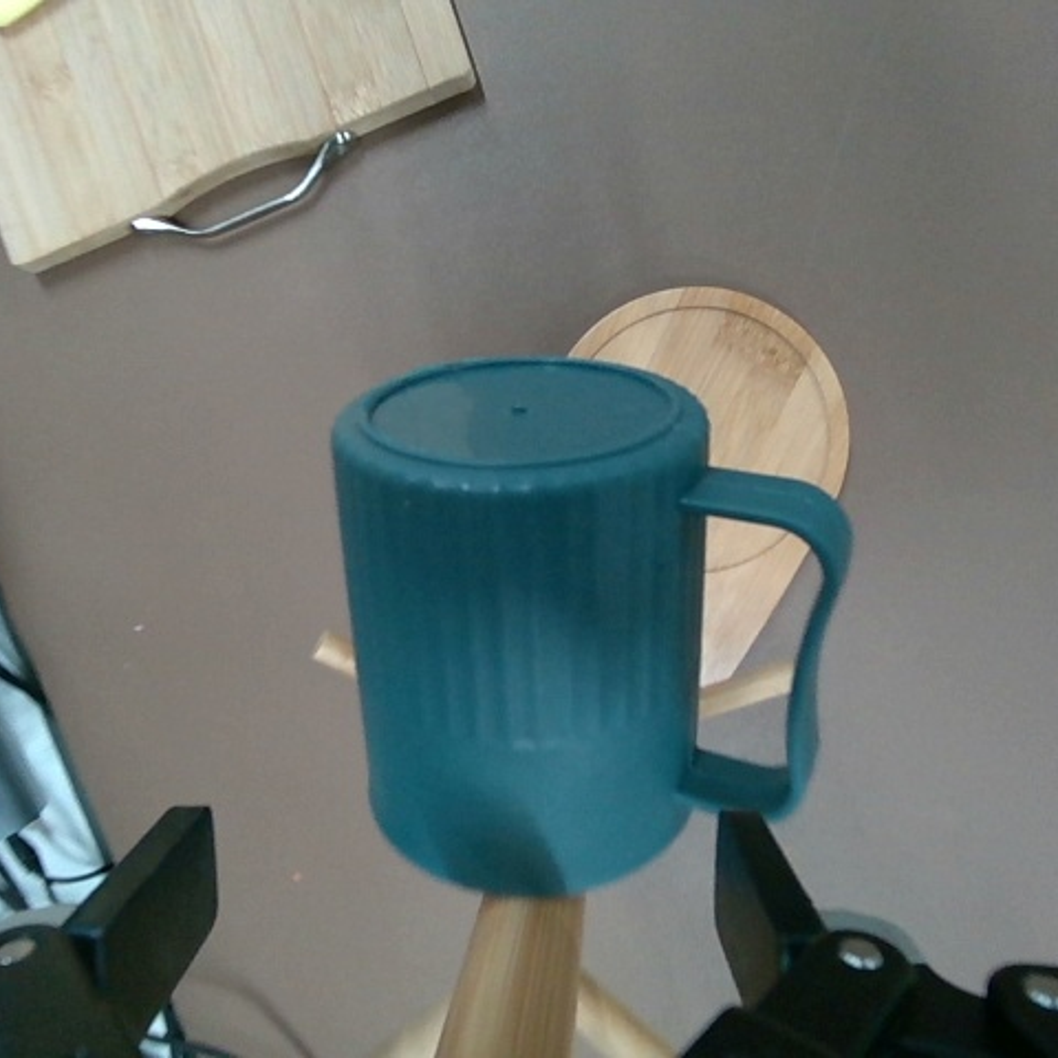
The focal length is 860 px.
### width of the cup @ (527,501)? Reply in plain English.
The physical width of the cup @ (527,501) comes out to 11.0 centimetres.

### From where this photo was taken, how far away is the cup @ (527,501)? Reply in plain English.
From where the picture was taken, the cup @ (527,501) is about 14.8 centimetres away.

